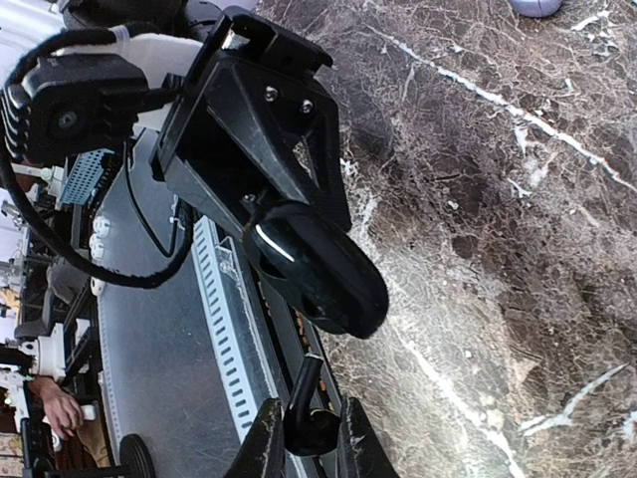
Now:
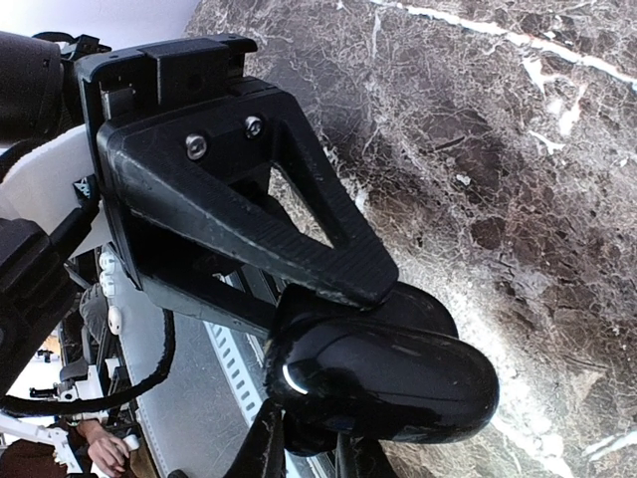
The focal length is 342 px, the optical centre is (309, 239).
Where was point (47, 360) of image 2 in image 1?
[3, 315]
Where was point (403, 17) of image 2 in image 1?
[433, 74]
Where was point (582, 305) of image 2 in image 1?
[527, 308]
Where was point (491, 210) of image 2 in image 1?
[469, 230]
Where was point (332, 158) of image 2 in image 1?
[353, 171]
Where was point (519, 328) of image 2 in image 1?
[477, 319]
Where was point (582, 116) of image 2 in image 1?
[549, 174]
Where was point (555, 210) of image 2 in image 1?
[517, 237]
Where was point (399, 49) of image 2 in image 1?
[424, 98]
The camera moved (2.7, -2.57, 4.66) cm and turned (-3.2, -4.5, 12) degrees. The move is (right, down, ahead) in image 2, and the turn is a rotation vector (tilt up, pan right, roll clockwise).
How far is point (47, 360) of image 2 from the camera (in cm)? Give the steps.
In image 1: (3, 315)
Lens distortion: too large to triangulate
Depth by eye ≈ 255.4 cm
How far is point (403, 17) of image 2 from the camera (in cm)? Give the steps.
In image 1: (433, 74)
Lens distortion: too large to triangulate
Depth by eye ≈ 17.5 cm
